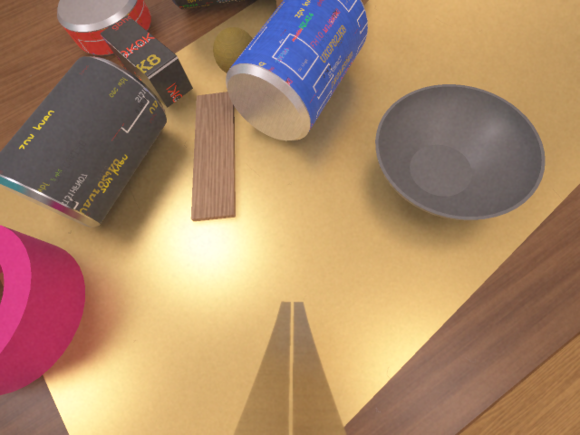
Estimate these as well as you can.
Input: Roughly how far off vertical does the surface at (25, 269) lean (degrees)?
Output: 89°
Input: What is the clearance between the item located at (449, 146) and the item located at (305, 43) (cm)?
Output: 4 cm
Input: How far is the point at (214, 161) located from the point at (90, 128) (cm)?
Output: 9 cm
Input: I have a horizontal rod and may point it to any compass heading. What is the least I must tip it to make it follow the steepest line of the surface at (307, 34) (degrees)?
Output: 22°
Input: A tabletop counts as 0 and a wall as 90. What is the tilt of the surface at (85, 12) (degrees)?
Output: 0°
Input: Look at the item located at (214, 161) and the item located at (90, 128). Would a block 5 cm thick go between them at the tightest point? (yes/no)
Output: No
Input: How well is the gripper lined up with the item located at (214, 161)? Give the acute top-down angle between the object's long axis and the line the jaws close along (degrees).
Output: 85°
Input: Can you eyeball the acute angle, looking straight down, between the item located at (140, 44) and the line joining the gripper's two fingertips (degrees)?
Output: 45°
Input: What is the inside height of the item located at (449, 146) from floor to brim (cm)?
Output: 3 cm
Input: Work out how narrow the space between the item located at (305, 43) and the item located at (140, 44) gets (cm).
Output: 6 cm
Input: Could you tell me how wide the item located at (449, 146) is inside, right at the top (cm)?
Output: 11 cm
